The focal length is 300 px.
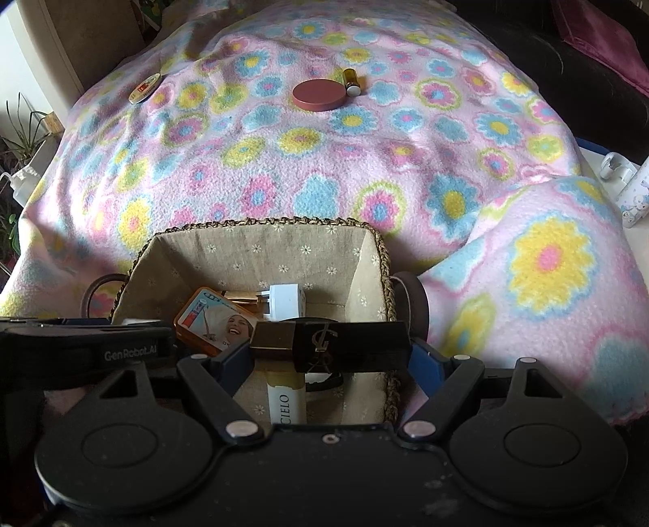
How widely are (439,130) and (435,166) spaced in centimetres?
8.1

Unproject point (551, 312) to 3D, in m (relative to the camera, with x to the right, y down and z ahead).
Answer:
(0.098, 0.020, 0.109)

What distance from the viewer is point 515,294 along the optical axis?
0.132 meters

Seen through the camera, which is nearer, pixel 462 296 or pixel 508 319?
pixel 508 319

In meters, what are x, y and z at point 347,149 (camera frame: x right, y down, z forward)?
(0.014, -0.125, 0.300)

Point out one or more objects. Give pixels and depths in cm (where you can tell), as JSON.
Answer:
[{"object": "white cap", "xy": [354, 91], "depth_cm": 37.4}, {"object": "woven basket", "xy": [263, 221], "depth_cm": 26.5}, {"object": "dusky pink round disc", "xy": [319, 94], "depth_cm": 36.5}, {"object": "white bottle", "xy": [632, 198]}, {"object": "red label", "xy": [143, 88], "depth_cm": 39.2}, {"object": "blanket", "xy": [365, 170], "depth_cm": 28.6}]

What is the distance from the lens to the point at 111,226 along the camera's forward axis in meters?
0.288

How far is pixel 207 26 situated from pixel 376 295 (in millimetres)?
751

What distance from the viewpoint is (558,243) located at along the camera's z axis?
0.409ft

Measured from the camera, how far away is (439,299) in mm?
200

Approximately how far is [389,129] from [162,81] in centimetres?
41.5

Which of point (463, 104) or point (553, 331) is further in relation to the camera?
point (463, 104)

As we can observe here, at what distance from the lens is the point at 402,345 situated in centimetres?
12.5

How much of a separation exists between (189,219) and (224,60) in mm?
330

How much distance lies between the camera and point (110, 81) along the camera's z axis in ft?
1.414

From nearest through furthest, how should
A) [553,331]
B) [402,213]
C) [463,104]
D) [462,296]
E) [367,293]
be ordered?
[553,331]
[462,296]
[367,293]
[402,213]
[463,104]

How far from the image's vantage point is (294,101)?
1.197 feet

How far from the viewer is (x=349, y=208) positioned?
27.7 cm
